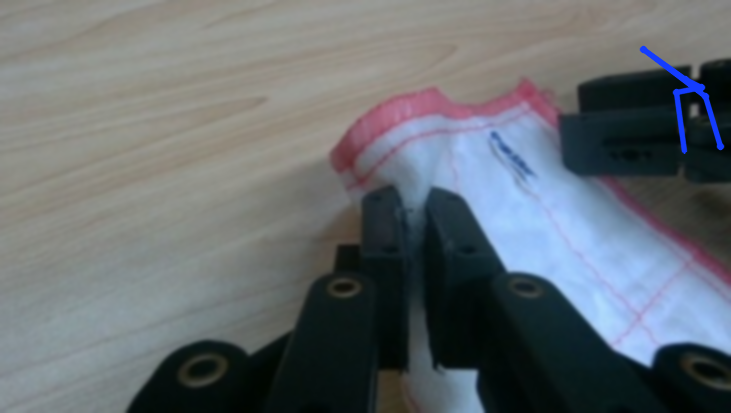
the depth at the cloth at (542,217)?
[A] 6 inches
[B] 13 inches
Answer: [A] 6 inches
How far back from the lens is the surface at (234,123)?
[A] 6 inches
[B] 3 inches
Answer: [A] 6 inches
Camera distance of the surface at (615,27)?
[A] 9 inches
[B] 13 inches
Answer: [A] 9 inches
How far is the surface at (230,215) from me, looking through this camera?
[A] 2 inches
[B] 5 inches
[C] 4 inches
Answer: [B] 5 inches
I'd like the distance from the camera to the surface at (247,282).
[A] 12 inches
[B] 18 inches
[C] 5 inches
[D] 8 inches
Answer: [C] 5 inches
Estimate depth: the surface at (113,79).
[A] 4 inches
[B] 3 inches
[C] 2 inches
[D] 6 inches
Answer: [D] 6 inches
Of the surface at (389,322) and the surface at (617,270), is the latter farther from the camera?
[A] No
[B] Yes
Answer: [B] Yes
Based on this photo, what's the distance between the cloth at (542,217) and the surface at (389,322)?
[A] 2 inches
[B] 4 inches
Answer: [B] 4 inches
